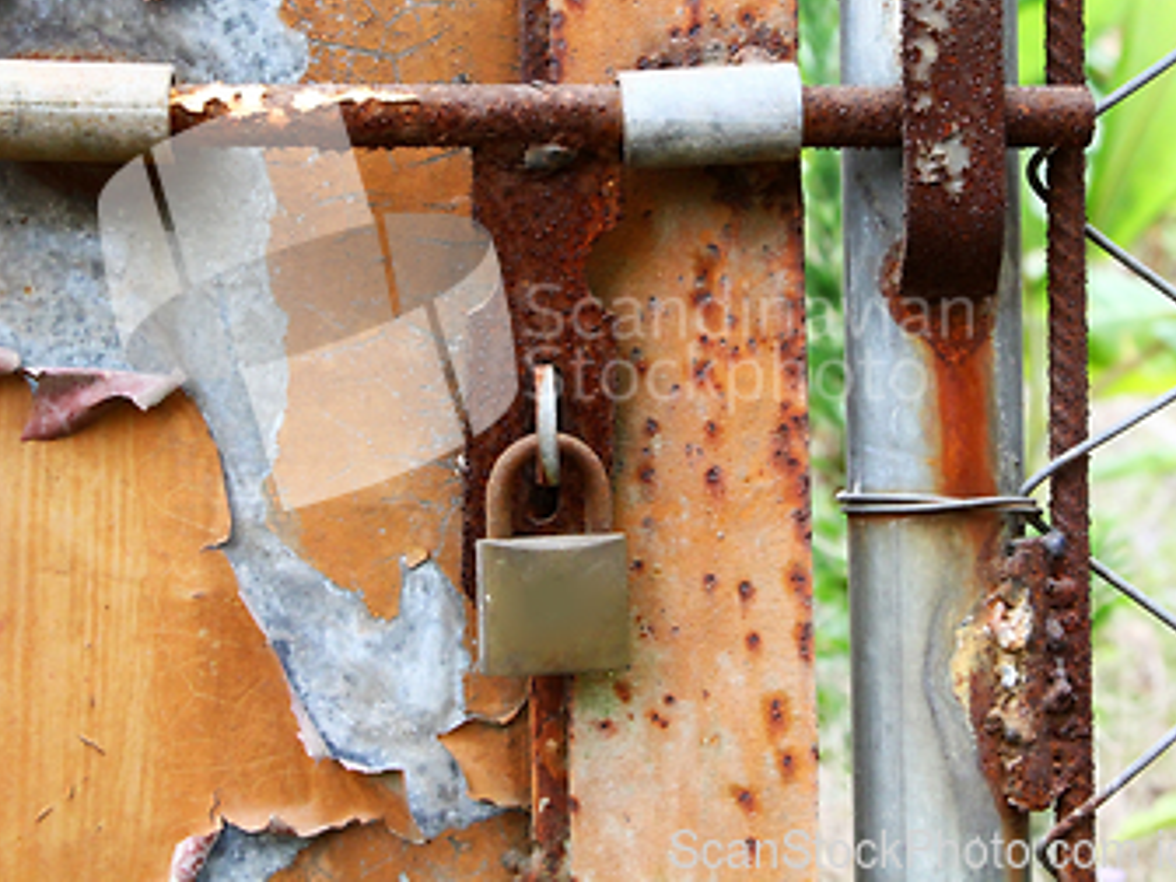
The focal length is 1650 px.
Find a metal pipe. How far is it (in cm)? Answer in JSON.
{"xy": [369, 113], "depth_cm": 43.3}
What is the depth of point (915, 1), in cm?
43.2
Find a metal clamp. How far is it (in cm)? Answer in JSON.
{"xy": [950, 71], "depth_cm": 42.9}
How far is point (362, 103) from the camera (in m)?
0.434
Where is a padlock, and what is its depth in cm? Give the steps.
Position in the image: (551, 579)
Edges: (554, 673), (558, 435)
Apparent span = √((558 − 554)² + (673 − 435)²) = 238 px
True span ≈ 6.4 cm
Distance = focal length × true span / apparent span = 1650 × 6.4 / 238 = 44.4 cm
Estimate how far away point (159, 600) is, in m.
0.487
